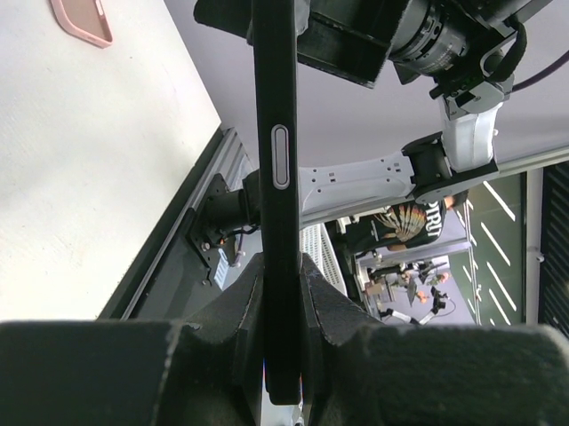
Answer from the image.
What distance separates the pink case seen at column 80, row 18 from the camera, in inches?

15.7

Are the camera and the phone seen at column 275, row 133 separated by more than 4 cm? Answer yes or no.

Yes

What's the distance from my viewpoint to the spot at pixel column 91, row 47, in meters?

0.412

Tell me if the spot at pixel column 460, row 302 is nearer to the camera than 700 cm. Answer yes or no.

Yes

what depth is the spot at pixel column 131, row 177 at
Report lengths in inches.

16.8

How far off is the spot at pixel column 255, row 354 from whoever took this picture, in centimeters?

8.5

